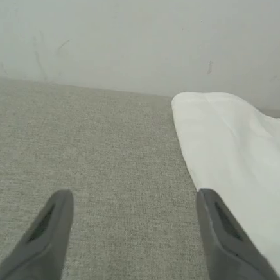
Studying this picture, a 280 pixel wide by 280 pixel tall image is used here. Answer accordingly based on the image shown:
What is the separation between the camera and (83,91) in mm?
348

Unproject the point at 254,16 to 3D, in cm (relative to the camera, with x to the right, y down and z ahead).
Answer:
(16.2, -17.6, 45.4)

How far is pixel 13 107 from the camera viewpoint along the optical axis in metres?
0.29

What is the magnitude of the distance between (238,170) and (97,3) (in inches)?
13.33

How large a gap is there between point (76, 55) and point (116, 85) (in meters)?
0.08

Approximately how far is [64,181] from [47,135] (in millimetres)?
61

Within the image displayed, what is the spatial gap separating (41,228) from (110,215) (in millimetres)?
100

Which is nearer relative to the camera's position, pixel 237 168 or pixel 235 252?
pixel 235 252

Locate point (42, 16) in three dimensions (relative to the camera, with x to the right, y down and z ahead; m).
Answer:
(-0.140, -0.177, 0.462)

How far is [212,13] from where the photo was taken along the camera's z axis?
17.89 inches

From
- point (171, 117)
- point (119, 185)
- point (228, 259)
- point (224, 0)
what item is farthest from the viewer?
point (224, 0)

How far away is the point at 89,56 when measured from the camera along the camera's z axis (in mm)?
495

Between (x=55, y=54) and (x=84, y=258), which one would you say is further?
(x=55, y=54)

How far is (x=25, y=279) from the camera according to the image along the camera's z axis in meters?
0.07

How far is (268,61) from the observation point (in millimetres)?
493

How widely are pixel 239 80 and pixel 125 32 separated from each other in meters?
0.20

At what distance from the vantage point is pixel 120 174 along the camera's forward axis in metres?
0.22

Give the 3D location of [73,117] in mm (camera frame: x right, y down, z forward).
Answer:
(-59, -19, 285)

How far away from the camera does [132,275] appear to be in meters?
0.15

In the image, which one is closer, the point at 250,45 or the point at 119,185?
the point at 119,185

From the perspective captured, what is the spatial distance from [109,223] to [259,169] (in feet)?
0.39

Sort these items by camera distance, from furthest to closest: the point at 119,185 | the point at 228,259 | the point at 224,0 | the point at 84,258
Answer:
1. the point at 224,0
2. the point at 119,185
3. the point at 84,258
4. the point at 228,259

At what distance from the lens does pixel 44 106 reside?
30.1cm
